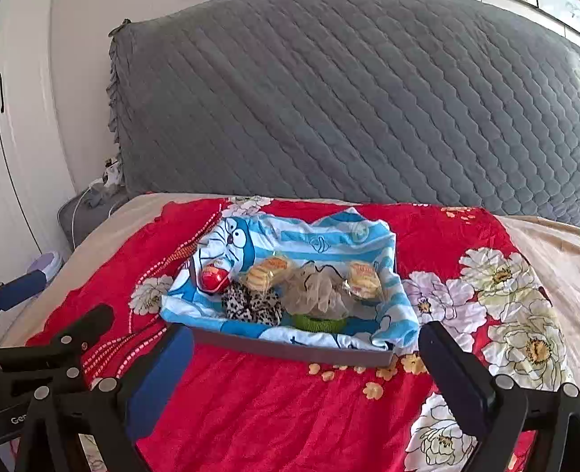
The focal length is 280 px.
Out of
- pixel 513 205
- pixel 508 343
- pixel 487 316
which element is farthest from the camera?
pixel 513 205

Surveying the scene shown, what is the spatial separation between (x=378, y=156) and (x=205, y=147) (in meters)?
0.444

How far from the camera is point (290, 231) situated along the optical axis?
469 mm

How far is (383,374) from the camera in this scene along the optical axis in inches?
10.46

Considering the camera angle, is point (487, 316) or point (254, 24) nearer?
point (487, 316)

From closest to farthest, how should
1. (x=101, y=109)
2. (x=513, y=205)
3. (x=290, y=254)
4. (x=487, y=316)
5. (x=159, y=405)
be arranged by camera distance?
(x=159, y=405)
(x=487, y=316)
(x=290, y=254)
(x=513, y=205)
(x=101, y=109)

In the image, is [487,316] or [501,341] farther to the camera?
[487,316]

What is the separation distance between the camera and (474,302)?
1.016 feet

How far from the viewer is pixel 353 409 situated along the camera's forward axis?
237mm

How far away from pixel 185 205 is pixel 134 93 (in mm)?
423

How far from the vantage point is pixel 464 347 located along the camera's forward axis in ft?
0.842

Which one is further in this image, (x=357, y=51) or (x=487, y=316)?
(x=357, y=51)

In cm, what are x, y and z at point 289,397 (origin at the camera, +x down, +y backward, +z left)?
(17.4, -26.0, 0.3)

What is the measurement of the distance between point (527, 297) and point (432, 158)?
0.397 metres

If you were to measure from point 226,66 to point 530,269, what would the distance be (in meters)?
0.780

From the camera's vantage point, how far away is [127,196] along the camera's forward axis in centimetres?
82.6

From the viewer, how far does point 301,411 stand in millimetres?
243

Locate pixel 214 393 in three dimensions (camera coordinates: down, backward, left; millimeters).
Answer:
(180, -271, 90)

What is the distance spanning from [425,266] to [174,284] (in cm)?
38.2

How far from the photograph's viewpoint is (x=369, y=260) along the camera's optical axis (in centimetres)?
41.3

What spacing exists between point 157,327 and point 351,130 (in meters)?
0.559

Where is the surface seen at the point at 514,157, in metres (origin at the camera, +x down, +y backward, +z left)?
(-0.206, -0.499, -0.562)

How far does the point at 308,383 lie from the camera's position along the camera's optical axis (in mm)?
273
